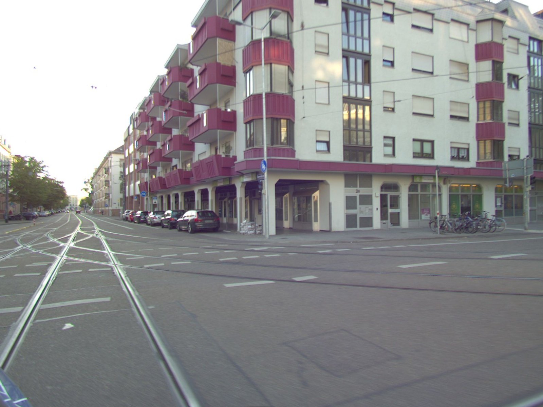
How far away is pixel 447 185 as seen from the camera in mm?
23417

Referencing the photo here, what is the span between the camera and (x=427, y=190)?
24.5 m

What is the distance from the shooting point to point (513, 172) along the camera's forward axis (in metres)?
21.7

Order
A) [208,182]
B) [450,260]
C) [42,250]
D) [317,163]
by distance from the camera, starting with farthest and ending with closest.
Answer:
[208,182] → [317,163] → [42,250] → [450,260]

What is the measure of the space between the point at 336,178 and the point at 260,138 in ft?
16.8

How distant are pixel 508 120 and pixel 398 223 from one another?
12.9 m

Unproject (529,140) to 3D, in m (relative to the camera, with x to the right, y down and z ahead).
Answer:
(20.14, -4.78, 27.08)

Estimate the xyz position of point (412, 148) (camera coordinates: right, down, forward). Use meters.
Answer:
(9.05, -3.47, 22.09)

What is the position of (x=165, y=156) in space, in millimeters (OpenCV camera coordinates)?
(-9746, -4224, 30703)

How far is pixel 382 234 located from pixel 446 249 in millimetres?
5786

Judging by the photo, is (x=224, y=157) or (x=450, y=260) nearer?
(x=450, y=260)

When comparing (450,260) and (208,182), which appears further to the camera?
(208,182)

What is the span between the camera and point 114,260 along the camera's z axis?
397 inches

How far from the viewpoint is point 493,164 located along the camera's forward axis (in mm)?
24299

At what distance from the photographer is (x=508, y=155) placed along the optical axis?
85.3 feet

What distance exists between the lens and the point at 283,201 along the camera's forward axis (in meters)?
23.3

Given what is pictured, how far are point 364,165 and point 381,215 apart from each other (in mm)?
3622

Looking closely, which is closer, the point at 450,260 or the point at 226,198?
the point at 450,260

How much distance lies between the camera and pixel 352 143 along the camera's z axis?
20.3m

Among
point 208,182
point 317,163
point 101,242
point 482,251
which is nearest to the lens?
point 482,251

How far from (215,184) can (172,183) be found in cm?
734

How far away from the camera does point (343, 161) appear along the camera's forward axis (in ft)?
61.4

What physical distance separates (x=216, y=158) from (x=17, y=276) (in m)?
13.6
